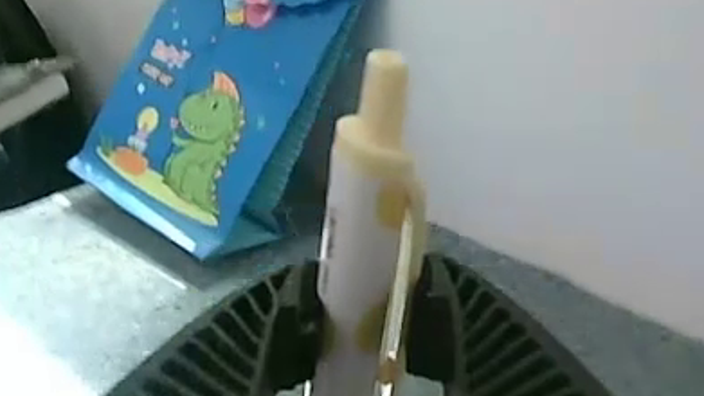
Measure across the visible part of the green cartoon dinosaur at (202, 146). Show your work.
Real size ~ 9.8 cm
Endpoints: (188, 200), (222, 73)
Apparent size = sqrt((222 - 188)**2 + (200 - 73)**2) = 131 px
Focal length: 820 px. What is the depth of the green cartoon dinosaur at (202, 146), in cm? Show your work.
Distance from the camera = focal length * real size / apparent size = 820 * 9.8 / 131 = 61.3 cm
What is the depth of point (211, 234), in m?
0.580
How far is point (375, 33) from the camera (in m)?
0.606
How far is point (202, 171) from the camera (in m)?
0.608
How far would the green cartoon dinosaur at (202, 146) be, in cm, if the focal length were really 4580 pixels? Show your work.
Distance from the camera = focal length * real size / apparent size = 4580 * 9.8 / 131 = 342.6 cm
